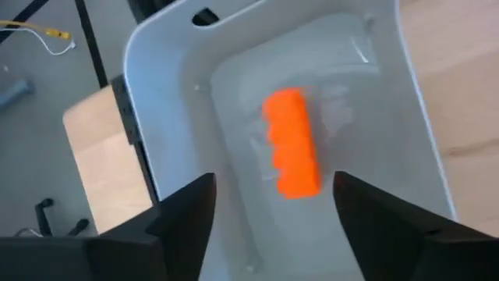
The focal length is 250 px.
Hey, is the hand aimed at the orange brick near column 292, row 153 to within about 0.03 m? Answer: yes
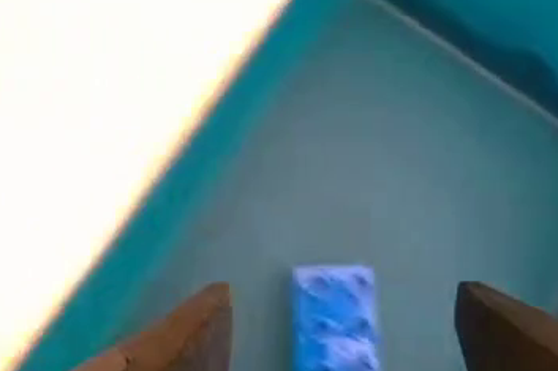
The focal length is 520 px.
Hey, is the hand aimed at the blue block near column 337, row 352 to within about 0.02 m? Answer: no
